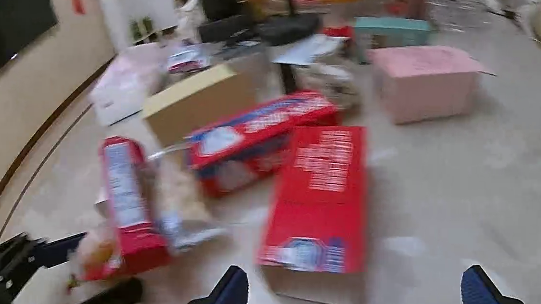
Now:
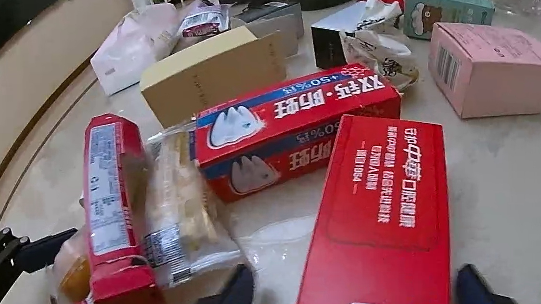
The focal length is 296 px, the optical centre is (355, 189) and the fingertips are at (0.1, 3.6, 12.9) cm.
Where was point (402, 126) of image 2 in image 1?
[337, 130]
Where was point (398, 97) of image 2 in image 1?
[338, 111]
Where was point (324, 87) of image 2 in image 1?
[284, 108]
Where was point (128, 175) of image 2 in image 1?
[140, 179]
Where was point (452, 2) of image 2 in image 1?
[391, 29]
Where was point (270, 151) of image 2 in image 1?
[246, 157]
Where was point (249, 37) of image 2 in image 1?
[229, 73]
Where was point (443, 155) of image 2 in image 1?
[365, 146]
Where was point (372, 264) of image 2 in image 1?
[309, 215]
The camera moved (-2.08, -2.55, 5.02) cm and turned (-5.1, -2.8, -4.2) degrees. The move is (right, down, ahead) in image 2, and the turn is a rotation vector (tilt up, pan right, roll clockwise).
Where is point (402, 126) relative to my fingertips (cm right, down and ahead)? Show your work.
Same point in image 1: (337, 130)
Lens distortion: small
Without the rotation = (337, 130) rotated by (5.1, 2.8, 4.2) degrees = (357, 101)
Parallax in x = 357 − 402 = -45 px
Pixels from centre = 357 − 355 = 2 px
Depth = (focal length × move right − pixels from centre × move ahead) ÷ parallax = (296 × (-2.08) − 2 × 5.02) ÷ (-45) = (-615.68 − 10.04) ÷ (-45) = -625.72 ÷ (-45) = 13.9 cm
Right of the camera = (x − centre x) × depth ÷ focal length = (402 − 355) × 13.9 ÷ 296 = 2.2 cm
Down from the camera = (y − centre y) × depth ÷ focal length = (126 − 189) × 13.9 ÷ 296 = -3.0 cm
Offset = (right, down, depth) − fingertips = (2.2, -3.0, 13.9) − (0.1, 3.6, 12.9) = (2.1, -6.6, 1.0) cm
Would closing now pinch that exact spot? no
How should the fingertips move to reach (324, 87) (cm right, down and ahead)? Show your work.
Same point in image 1: (284, 108)
Lens distortion: too large to triangulate
Depth by eye ≈ 15.4 cm
Right of the camera ≈ -1.7 cm
Down from the camera ≈ -5.5 cm
Offset = (right, down, depth) − fingertips = (-1.7, -5.5, 15.4) − (0.1, 3.6, 12.9) = (-1.8, -9.1, 2.5) cm
Would closing now pinch that exact spot? no
